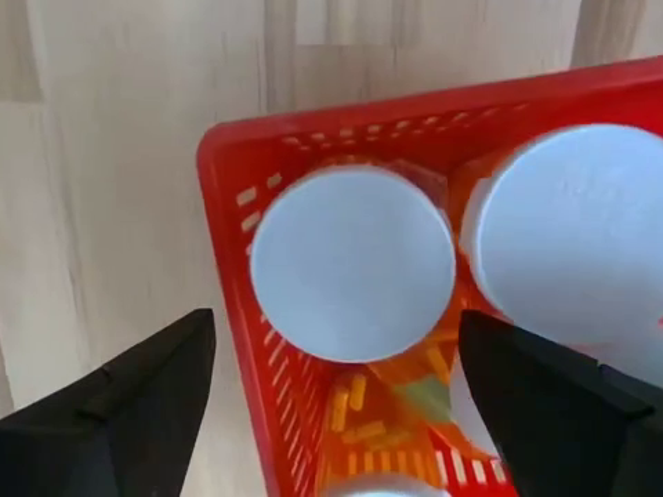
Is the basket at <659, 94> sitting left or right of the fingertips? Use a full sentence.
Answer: To grasp the basket at <659, 94>, the jaws have to slide right.
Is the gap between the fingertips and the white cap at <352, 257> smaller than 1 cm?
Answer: no
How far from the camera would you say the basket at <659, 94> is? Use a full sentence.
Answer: The estimated depth of the basket at <659, 94> from the camera is 9.5 cm.
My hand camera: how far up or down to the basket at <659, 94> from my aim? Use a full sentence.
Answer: In the gripper frame, the vertical correction needed to align with the basket at <659, 94> is 5.3 cm up.
